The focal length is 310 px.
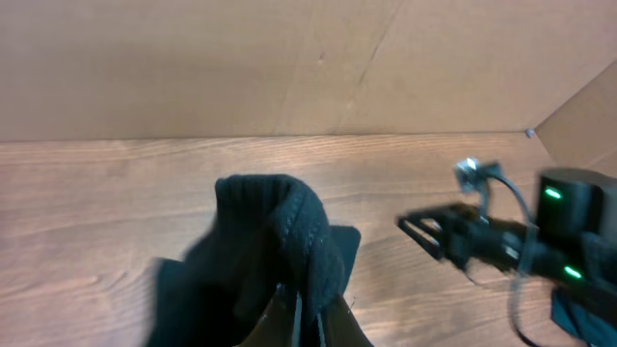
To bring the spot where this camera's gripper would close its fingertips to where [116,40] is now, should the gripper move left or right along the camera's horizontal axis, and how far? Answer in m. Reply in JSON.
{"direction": "left", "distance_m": 0.260}

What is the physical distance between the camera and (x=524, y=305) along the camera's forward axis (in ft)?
2.115

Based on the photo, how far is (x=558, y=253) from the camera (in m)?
0.326

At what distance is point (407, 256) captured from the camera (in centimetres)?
63.1

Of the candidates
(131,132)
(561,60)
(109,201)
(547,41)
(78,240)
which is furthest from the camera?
(561,60)

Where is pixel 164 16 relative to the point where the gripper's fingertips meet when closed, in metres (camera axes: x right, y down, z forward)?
(-0.189, -0.240, 0.312)

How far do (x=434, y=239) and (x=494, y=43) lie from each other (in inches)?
17.28

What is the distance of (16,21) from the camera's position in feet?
1.218

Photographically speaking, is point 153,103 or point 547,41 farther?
point 547,41

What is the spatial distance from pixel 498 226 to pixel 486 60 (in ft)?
1.381

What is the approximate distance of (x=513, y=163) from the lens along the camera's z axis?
85.6cm

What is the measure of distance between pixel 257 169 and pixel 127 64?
0.950ft

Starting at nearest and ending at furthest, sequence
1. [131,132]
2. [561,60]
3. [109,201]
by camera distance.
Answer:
[109,201] → [131,132] → [561,60]

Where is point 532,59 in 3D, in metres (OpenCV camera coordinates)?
(0.480, -0.247, 0.668)

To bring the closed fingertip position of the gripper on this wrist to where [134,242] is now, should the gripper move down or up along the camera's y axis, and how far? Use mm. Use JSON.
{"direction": "down", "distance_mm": 79}

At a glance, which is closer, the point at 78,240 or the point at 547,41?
the point at 78,240

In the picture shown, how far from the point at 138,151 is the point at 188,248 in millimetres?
215

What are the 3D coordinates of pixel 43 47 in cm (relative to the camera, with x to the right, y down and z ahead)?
(-34.7, -16.5, 40.5)

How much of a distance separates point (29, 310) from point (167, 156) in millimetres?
305

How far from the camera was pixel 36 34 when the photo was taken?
38.9cm

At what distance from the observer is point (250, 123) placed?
25.22 inches

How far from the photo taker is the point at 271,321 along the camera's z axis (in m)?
0.062

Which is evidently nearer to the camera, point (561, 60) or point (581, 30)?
point (581, 30)

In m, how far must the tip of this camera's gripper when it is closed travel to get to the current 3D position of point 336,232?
0.529

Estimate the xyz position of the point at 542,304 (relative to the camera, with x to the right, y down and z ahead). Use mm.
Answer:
(493, 276, 657)

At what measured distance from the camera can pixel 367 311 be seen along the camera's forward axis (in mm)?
558

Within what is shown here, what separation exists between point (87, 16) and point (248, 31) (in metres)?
0.199
